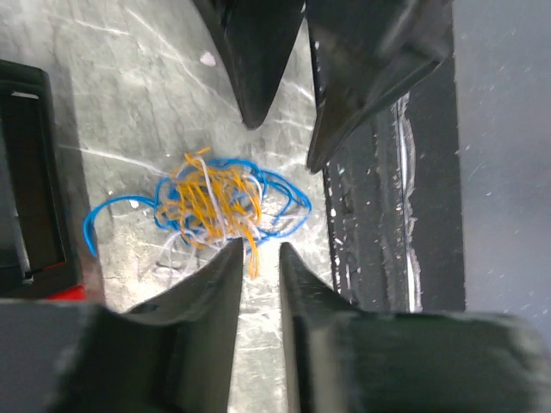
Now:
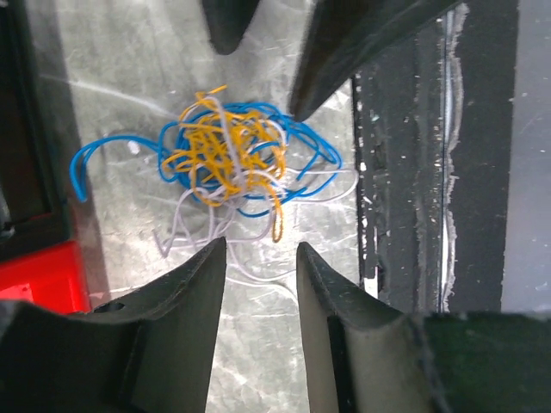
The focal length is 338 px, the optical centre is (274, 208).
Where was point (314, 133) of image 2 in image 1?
[289, 185]
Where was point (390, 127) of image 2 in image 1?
[355, 178]
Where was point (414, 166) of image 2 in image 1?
[378, 210]
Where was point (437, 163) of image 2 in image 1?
[398, 207]
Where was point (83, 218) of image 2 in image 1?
[88, 265]
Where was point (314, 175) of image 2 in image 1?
[289, 219]
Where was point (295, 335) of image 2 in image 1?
[279, 367]
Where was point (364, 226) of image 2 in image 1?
[337, 264]
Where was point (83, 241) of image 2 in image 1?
[88, 285]
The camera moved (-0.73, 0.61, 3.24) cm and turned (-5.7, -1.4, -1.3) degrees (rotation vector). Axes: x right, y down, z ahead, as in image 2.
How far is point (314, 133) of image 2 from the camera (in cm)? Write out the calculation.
In image 1: (289, 185)
Lens distortion: small
Corrected for the turn = (289, 185) rotated by (5.7, 1.4, 1.3) degrees = (298, 151)
Disparity in y = 151 - 133 = 18 px
Pixels from centre = 151 - 208 = -57 px
Depth = (focal length * move down - pixels from centre * move ahead) / disparity = (338 * 0.61 - (-57) * 3.24) / 18 = (206.18 - (-184.68)) / 18 = 390.86 / 18 = 21.7 cm
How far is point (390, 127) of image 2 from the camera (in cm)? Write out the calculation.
In image 1: (355, 178)
Lens distortion: small
Corrected for the turn = (355, 178) rotated by (5.7, 1.4, 1.3) degrees = (366, 145)
Disparity in x = 366 - 390 = -24 px
Pixels from centre = 366 - 274 = 92 px
Depth = (focal length * move right - pixels from centre * move ahead) / disparity = (338 * (-0.73) - 92 * 3.24) / (-24) = (-246.74 - 298.08) / (-24) = -544.82 / (-24) = 22.7 cm
